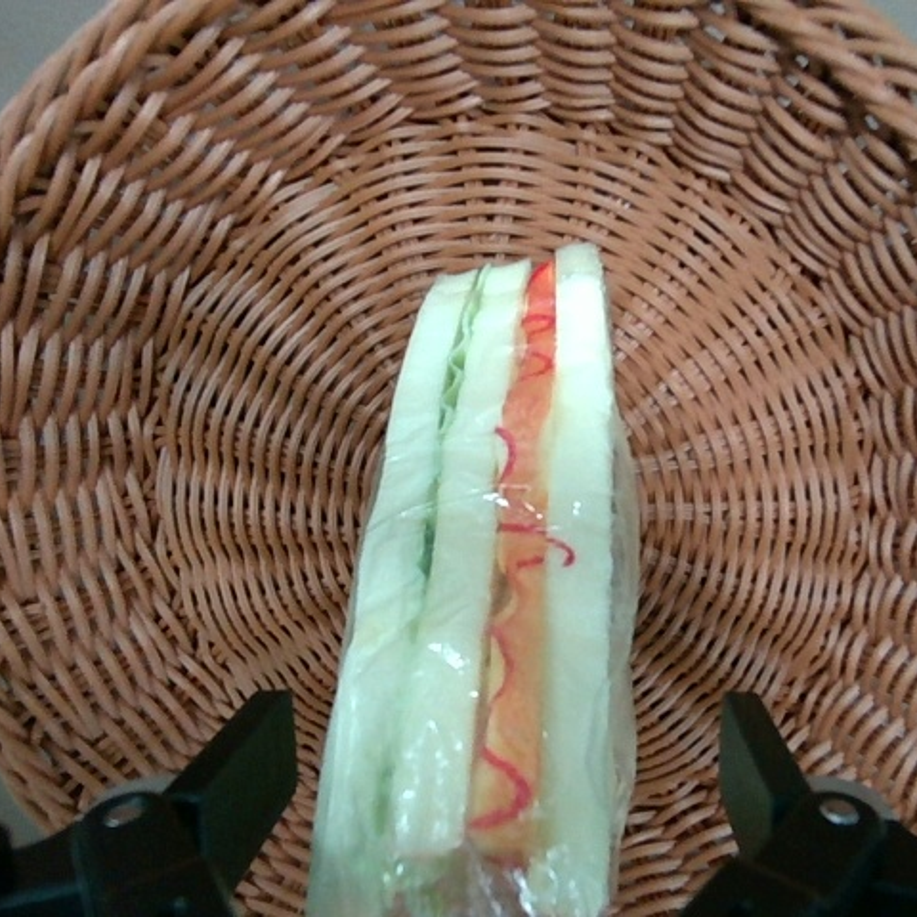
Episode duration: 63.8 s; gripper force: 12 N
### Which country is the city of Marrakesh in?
Marrakesh is in Morocco.

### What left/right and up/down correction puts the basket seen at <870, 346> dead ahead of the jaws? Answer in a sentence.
Getting the TCP in line with the basket seen at <870, 346> takes 96 mm right and 78 mm up.

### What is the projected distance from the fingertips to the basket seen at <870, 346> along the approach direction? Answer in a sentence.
Counting only the direction the gripper points, the basket seen at <870, 346> is ahead of the jaw tips by 53 mm.

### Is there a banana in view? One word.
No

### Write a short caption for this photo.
A wrapped sandwich lies in a round woven basket between two dark gripper fingers.

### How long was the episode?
63.8 s

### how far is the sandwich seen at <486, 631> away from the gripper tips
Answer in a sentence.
The gap between the jaw tips and the sandwich seen at <486, 631> is about 40 mm.

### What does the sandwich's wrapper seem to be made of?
Clear plastic

